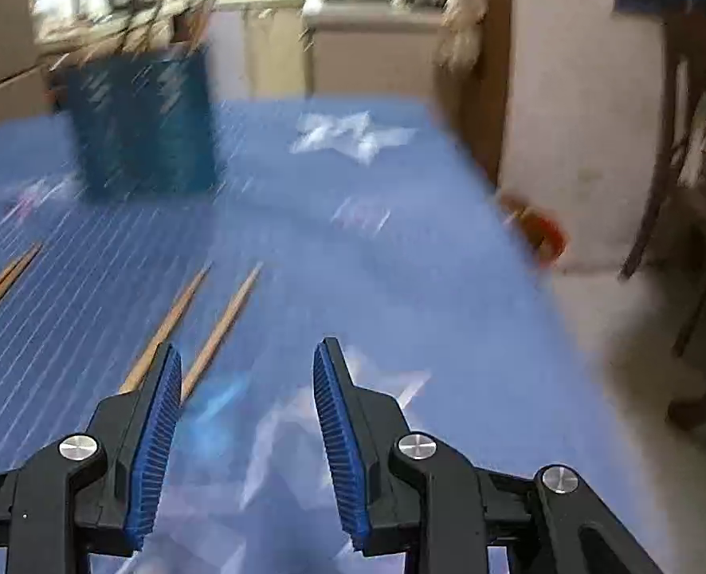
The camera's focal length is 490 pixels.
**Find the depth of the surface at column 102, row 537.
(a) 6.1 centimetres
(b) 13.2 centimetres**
a

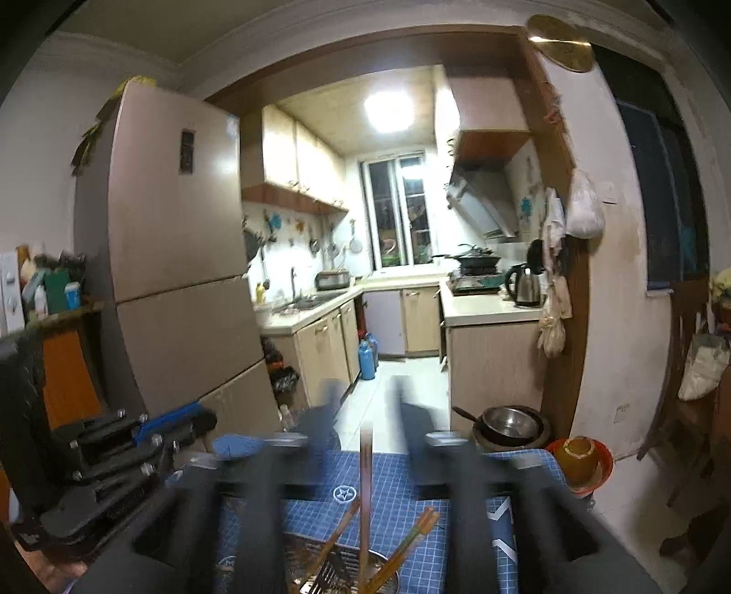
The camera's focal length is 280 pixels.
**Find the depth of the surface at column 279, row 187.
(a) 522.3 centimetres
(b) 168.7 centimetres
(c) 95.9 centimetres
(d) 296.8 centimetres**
b

